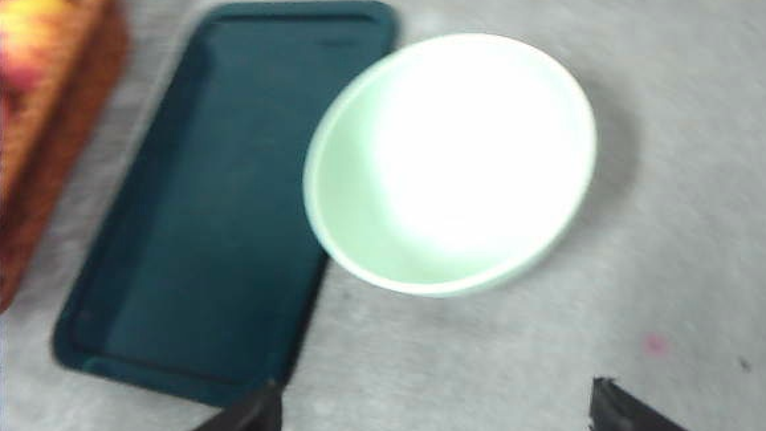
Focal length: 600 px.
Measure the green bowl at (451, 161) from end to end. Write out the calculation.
Physical span ≈ 13.7 cm
Edge pixels: (377, 284), (522, 42)
Span in the image = √((522 - 377)² + (284 - 42)²) = 282 px
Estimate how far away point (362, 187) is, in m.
0.33
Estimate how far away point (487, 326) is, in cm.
29.9
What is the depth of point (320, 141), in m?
0.31
